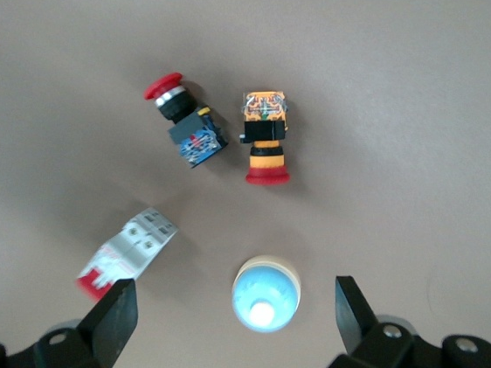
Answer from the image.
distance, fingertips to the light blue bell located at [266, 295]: 6 in
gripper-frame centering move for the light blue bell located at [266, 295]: right 1 in, down 3 in
